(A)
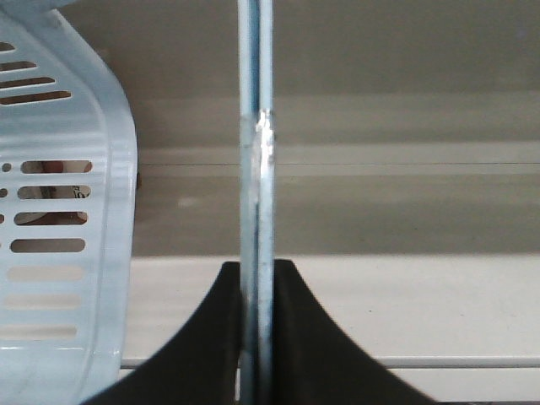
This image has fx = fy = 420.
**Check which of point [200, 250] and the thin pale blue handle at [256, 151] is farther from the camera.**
Point [200, 250].

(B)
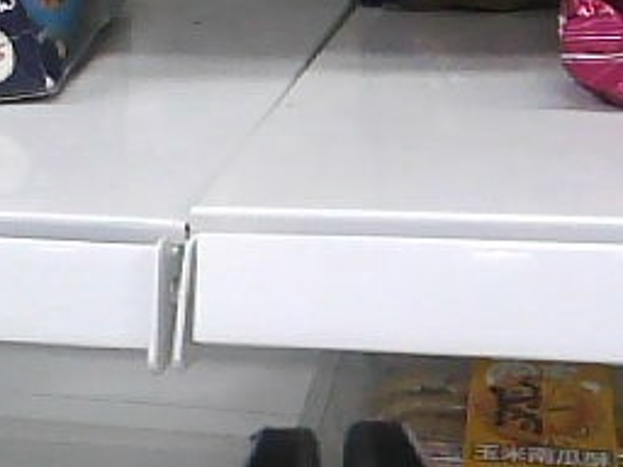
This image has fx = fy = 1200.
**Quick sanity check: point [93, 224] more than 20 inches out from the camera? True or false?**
False.

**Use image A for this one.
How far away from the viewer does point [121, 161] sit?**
Approx. 11.0 inches.

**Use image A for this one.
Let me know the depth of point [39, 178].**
Approx. 11.4 inches.

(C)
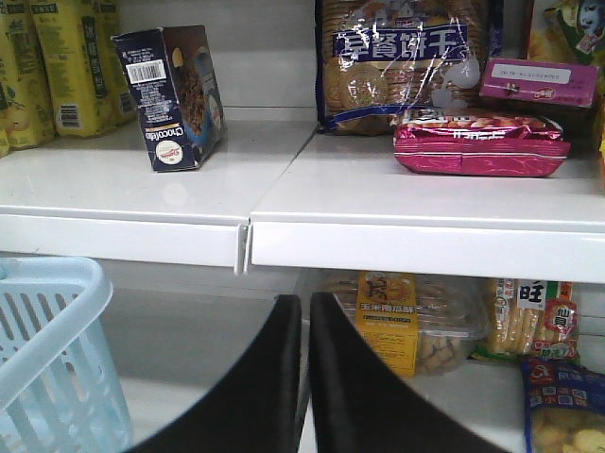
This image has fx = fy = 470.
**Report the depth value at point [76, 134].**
Approx. 22.3 inches.

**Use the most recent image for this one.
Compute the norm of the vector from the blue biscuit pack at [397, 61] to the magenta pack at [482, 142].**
Approx. 7.3 inches.

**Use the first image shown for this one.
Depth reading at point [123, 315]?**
Approx. 10.1 inches.

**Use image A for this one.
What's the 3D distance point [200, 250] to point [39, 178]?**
Approx. 8.1 inches.

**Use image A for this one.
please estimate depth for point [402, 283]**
Approx. 15.9 inches.

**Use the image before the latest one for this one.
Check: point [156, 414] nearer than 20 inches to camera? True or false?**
False.

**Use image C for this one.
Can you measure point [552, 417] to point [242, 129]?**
Approx. 18.7 inches.

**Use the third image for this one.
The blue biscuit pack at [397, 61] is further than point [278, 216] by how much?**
Approx. 7.3 inches.

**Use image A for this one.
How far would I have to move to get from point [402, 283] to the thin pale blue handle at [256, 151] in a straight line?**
Approx. 13.7 inches.

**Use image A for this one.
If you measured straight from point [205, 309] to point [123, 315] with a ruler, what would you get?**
Approx. 7.4 inches.

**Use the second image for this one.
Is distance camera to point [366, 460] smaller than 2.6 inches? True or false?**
False.

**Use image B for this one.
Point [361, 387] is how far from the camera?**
Approx. 25.6 inches.

